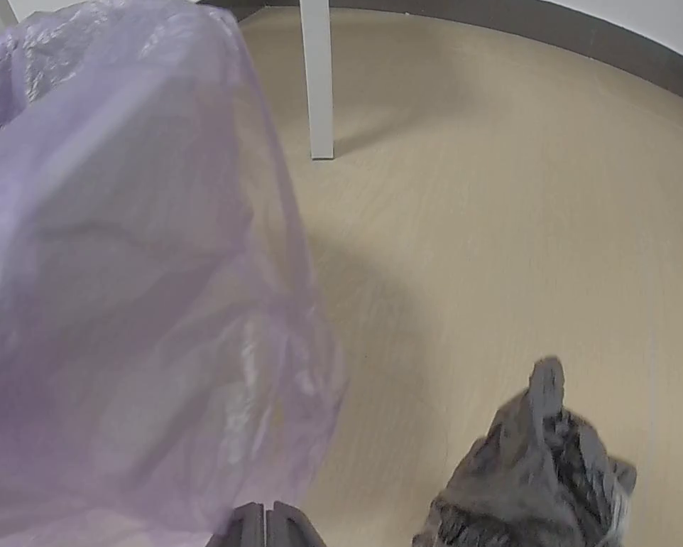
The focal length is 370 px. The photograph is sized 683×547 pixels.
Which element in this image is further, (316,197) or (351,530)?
(316,197)

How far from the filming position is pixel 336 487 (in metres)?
0.226

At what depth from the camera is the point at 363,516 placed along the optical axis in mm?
215

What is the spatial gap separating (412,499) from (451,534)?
0.105 metres

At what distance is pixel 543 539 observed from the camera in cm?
10.6

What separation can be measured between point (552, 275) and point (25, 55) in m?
0.424

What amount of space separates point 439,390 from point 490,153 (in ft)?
1.048

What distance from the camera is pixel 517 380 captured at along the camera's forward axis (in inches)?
11.00

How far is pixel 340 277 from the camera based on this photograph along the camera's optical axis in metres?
0.333

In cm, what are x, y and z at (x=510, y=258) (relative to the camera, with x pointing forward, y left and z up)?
(35.4, -16.4, 1.7)

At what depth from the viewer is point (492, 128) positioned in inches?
19.38

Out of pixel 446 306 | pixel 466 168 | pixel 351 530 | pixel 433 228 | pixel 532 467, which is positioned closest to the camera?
pixel 532 467

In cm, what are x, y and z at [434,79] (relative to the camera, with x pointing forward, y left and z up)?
(57.8, -16.0, 31.3)

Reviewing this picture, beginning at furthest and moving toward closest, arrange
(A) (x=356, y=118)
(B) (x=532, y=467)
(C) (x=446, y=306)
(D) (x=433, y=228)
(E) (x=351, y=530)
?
(A) (x=356, y=118), (D) (x=433, y=228), (C) (x=446, y=306), (E) (x=351, y=530), (B) (x=532, y=467)

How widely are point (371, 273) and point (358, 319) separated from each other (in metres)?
0.049

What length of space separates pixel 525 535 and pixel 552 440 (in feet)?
0.128

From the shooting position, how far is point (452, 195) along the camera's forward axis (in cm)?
40.4

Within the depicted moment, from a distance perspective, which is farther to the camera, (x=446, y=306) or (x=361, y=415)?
(x=446, y=306)

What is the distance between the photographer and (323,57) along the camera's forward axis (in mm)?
345

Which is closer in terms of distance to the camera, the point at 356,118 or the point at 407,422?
the point at 407,422

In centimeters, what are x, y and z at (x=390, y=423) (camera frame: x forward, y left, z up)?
(25.5, -3.8, -10.6)

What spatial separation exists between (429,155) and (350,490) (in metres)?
0.375

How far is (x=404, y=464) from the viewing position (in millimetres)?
237
